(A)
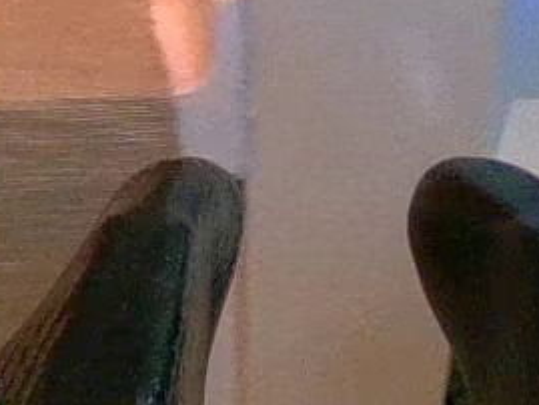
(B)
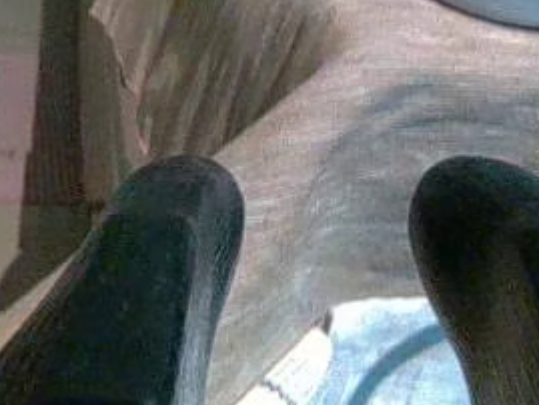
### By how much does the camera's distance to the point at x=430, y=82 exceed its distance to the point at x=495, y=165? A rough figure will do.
The distance from the camera to the point at x=430, y=82 exceeds that to the point at x=495, y=165 by 123 millimeters.

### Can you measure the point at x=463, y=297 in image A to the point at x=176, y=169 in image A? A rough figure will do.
The straight-line distance between the point at x=463, y=297 in image A and the point at x=176, y=169 in image A is 36 millimeters.

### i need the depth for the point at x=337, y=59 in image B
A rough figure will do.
The distance from the camera to the point at x=337, y=59 in image B is 219 millimeters.

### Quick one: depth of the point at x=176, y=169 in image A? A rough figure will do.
Looking through the camera, the point at x=176, y=169 in image A is about 96 millimeters away.

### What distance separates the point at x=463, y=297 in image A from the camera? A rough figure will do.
The point at x=463, y=297 in image A is at a depth of 94 millimeters.

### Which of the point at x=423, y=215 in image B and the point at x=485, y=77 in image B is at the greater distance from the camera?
Of the point at x=423, y=215 in image B and the point at x=485, y=77 in image B, the more remote from the camera is the point at x=485, y=77 in image B.

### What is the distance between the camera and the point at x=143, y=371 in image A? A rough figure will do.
The camera is separated from the point at x=143, y=371 in image A by 63 millimeters.

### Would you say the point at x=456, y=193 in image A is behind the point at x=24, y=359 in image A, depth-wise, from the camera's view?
Yep

